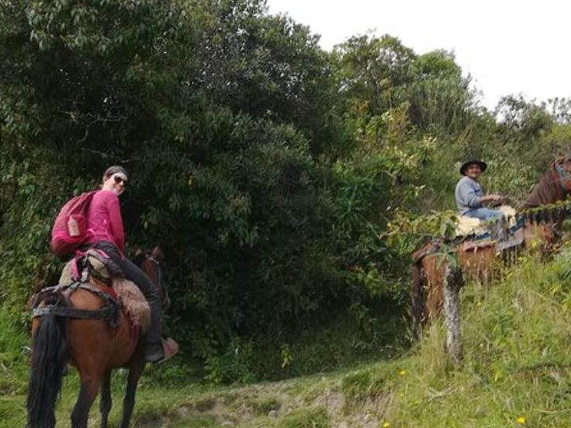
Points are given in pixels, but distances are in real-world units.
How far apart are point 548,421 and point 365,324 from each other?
6377 millimetres

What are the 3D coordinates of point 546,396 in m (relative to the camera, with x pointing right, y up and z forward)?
(1.89, -1.33, 4.48)

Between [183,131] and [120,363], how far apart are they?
3.88 m

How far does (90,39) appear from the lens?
7.91m

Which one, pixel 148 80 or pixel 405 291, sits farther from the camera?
pixel 405 291

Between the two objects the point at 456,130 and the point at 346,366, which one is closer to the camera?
the point at 346,366

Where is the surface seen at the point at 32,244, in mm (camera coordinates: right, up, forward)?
(-3836, -461, 9449)

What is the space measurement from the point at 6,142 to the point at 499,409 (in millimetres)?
8537

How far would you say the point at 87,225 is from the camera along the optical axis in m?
6.09

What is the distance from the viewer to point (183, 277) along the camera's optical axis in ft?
32.5

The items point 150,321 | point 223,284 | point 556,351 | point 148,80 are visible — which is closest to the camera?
point 556,351

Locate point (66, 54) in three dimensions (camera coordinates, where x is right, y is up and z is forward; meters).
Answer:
(-3.03, 2.21, 8.64)

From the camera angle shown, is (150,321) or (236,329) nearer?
(150,321)

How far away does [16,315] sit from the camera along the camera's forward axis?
10484mm

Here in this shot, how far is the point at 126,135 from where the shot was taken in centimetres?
963

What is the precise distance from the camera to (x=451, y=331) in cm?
587

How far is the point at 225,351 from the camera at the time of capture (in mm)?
9812

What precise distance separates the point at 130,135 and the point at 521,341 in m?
6.65

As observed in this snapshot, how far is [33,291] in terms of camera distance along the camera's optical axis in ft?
33.7

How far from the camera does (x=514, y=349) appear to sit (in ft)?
17.0

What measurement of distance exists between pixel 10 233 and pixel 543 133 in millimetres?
15044

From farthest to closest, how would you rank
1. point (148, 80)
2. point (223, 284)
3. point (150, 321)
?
point (223, 284) > point (148, 80) > point (150, 321)

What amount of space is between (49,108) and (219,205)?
9.06ft
